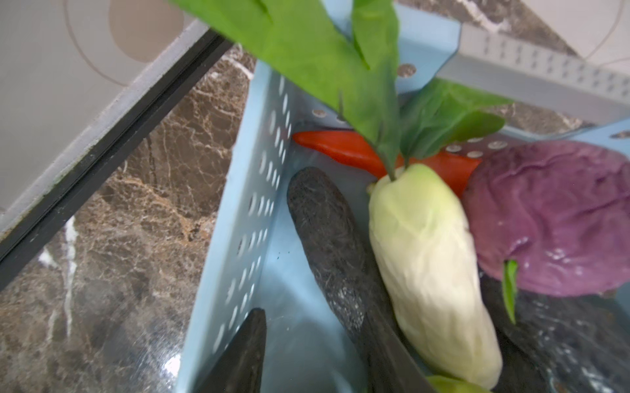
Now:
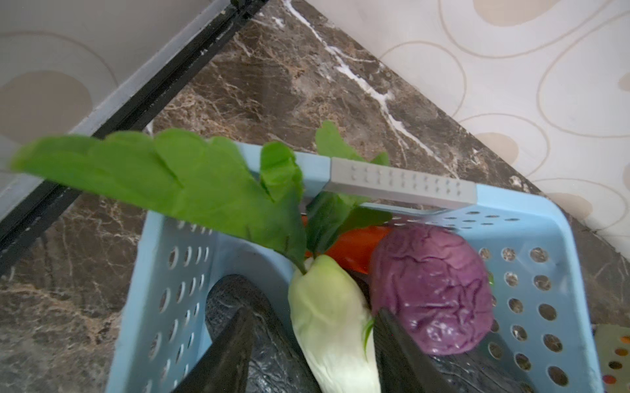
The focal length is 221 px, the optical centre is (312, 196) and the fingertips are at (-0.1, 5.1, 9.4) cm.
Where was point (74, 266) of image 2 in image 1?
[172, 169]
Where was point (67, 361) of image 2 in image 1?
[166, 250]
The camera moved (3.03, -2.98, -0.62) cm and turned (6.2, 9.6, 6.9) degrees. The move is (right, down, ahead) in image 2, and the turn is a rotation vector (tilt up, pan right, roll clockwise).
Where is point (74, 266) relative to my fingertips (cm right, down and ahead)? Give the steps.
Same point in image 1: (172, 169)
Lens distortion: small, but non-square pixels can throw off triangulation
Depth ~ 13.6 cm
Right of the camera ~ -14.7 cm
Down from the camera ~ 4.0 cm
Offset = (right, down, depth) - fingertips = (-14.7, 4.0, 13.6) - (-0.1, 5.1, 9.4) = (-14.6, -1.1, 4.2) cm
Between the fingers? no
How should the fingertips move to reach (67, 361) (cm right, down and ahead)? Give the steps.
Same point in image 1: (166, 250)
Lens distortion: small, but non-square pixels can throw off triangulation
Depth ~ 12.7 cm
Right of the camera ~ -14.2 cm
Down from the camera ~ 8.9 cm
Offset = (right, down, depth) - fingertips = (-14.2, 8.9, 12.7) - (-0.1, 5.1, 9.4) = (-14.1, 3.8, 3.3) cm
Between the fingers? no
